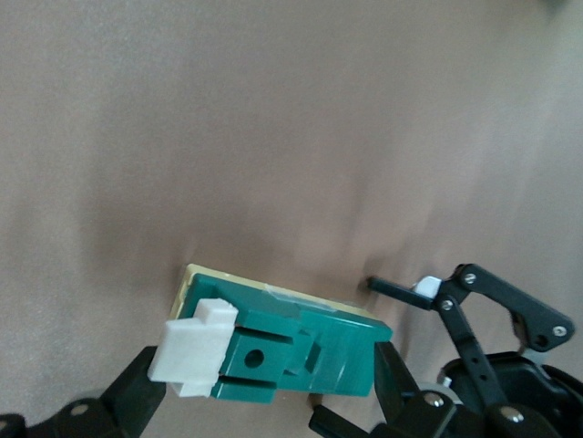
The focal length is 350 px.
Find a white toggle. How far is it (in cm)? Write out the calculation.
Pixel: (193, 348)
Edge pixels: (176, 393), (211, 299)
Span in pixels = √((211 - 176)² + (393 - 299)²) = 100 px
True span ≈ 4.2 cm
Depth = focal length · true span / span in pixels = 350 · 4.2 / 100 = 14.7 cm
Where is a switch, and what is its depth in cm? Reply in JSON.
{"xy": [301, 351], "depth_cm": 18.0}
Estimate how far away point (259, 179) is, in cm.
18.7
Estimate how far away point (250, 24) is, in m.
0.170
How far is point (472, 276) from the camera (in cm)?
19.3
